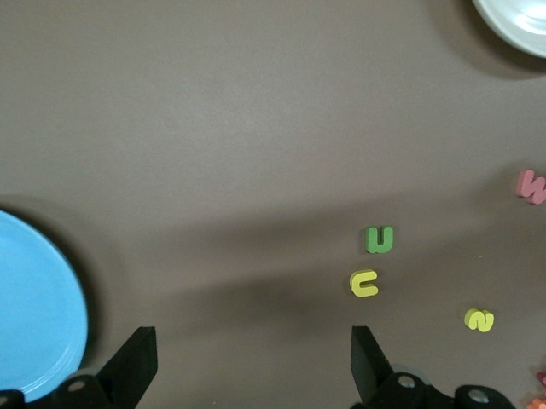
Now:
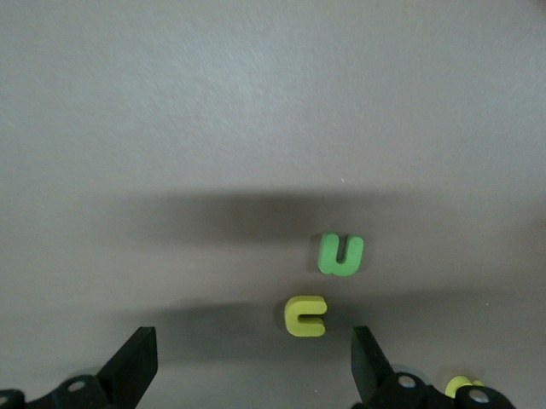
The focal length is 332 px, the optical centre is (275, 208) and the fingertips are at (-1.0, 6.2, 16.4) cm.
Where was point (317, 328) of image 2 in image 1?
[373, 289]
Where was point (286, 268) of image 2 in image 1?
[346, 254]
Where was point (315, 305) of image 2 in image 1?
[369, 274]
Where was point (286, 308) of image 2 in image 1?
[350, 280]
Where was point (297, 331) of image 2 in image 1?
[360, 293]
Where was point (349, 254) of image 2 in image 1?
[385, 238]
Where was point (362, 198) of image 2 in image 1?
[387, 201]
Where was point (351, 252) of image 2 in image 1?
[386, 237]
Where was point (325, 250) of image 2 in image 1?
[369, 239]
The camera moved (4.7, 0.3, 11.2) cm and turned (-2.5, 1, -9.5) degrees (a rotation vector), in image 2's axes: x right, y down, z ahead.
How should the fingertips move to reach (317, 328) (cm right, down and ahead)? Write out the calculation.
In image 1: (373, 289)
Lens distortion: small
Without the rotation = (373, 289) rotated by (2.5, -1, 9.5) degrees = (352, 288)
Disparity in y = 288 − 328 = -40 px
Pixels from centre = 288 − 208 = 80 px
Depth = (focal length × move down − pixels from centre × move ahead) ÷ disparity = (332 × 0.3 − 80 × 11.2) ÷ (-40) = (99.6 − 896) ÷ (-40) = -796.4 ÷ (-40) = 19.9 cm
Right of the camera = (x − centre x) × depth ÷ focal length = (317 − 275) × 19.9 ÷ 332 = 2.5 cm
Down from the camera = (y − centre y) × depth ÷ focal length = (328 − 208) × 19.9 ÷ 332 = 7.2 cm
From the fingertips = (right, down, depth) − fingertips = (2.5, 7.2, 19.9) − (-1.0, 6.2, 16.4) = (3.5, 1.0, 3.5) cm
If I closed now, would that point be between the fingertips? no
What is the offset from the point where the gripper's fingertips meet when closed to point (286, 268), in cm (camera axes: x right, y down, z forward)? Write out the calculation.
In image 1: (346, 254)
Lens distortion: small
Without the rotation = (346, 254) rotated by (2.5, -1, 9.5) degrees = (332, 250)
Disparity in x = 332 − 286 = 46 px
Pixels from centre = 332 − 275 = 57 px
Depth = (focal length × move right − pixels from centre × move ahead) ÷ disparity = (332 × 4.7 − 57 × 11.2) ÷ 46 = (1560.4 − 638.4) ÷ 46 = 922 ÷ 46 = 20.0 cm
Right of the camera = (x − centre x) × depth ÷ focal length = (286 − 275) × 20.0 ÷ 332 = 0.7 cm
Down from the camera = (y − centre y) × depth ÷ focal length = (268 − 208) × 20.0 ÷ 332 = 3.6 cm
From the fingertips = (right, down, depth) − fingertips = (0.7, 3.6, 20.0) − (-1.0, 6.2, 16.4) = (1.7, -2.6, 3.6) cm
If I closed now, would that point be between the fingertips? no
